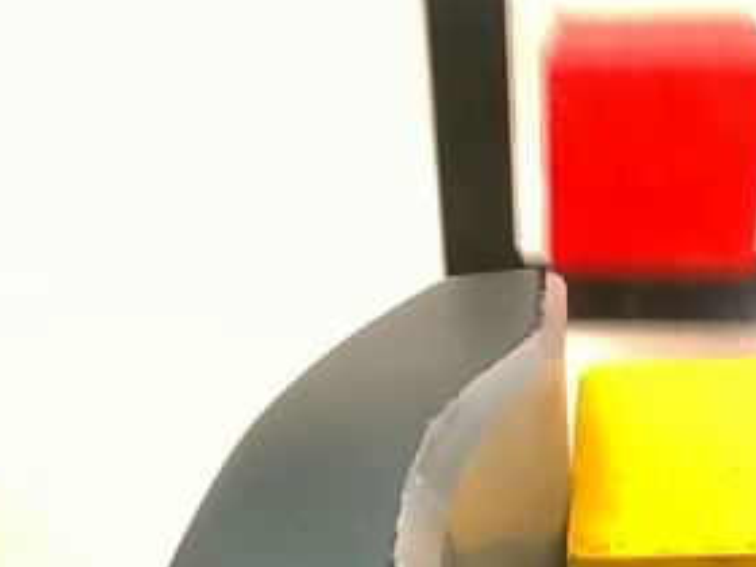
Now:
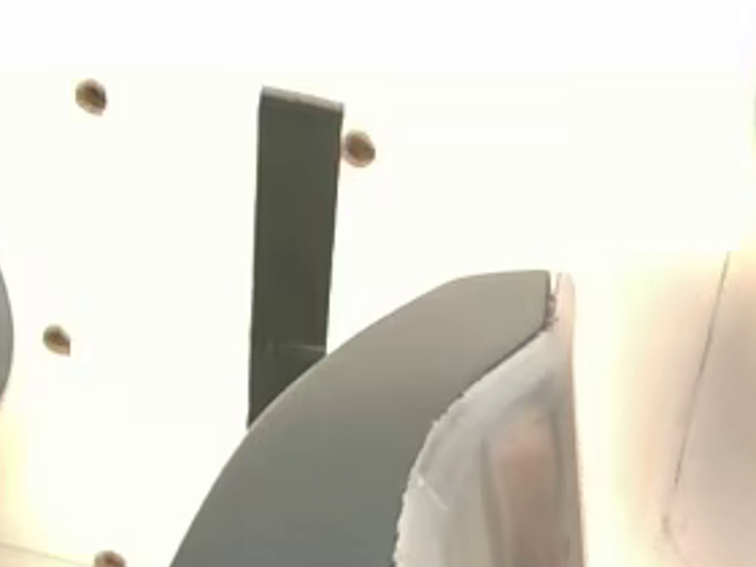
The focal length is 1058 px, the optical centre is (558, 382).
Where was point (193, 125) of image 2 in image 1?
out of view
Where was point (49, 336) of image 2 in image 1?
out of view
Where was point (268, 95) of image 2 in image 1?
out of view
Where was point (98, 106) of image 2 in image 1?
out of view
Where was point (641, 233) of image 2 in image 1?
out of view
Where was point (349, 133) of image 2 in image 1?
out of view
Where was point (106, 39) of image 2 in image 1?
out of view
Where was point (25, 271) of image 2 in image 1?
out of view
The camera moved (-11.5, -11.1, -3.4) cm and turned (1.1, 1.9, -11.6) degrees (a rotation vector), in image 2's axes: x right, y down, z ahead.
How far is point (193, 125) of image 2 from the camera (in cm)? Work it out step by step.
In image 1: out of view, so can't triangulate
Depth by eye ≈ 23.2 cm
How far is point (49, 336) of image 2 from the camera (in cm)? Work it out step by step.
In image 1: out of view, so can't triangulate
Depth by eye ≈ 26.3 cm
